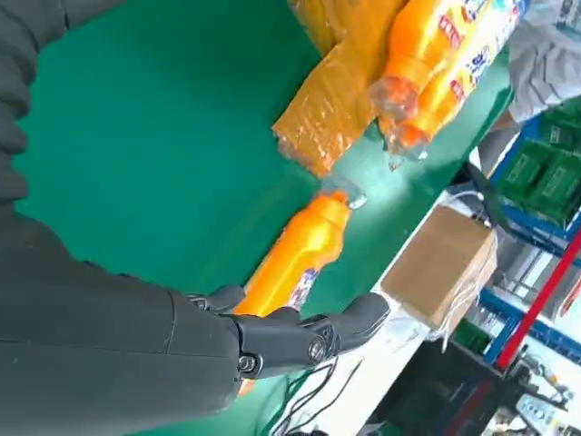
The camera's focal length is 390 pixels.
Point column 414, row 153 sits 52.8 cm from the camera.
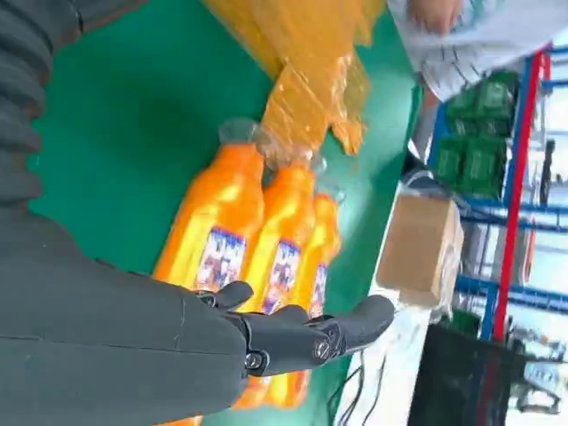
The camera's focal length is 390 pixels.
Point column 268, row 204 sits 42.8 cm from the camera.
